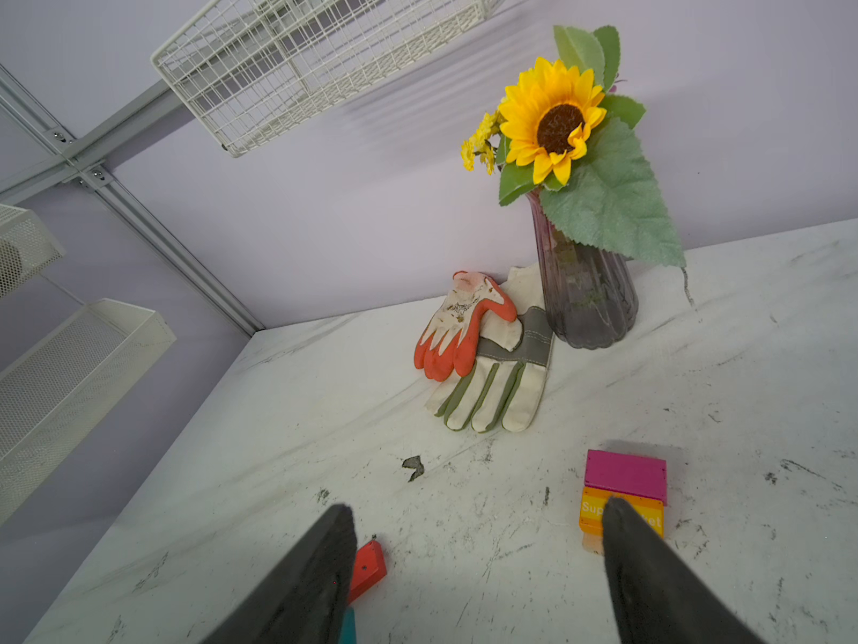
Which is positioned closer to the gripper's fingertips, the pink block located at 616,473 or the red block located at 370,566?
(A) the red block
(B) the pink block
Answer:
(B) the pink block
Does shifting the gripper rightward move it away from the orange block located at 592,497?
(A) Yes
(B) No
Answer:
(B) No
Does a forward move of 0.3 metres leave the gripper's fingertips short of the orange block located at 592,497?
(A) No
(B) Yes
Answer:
(A) No
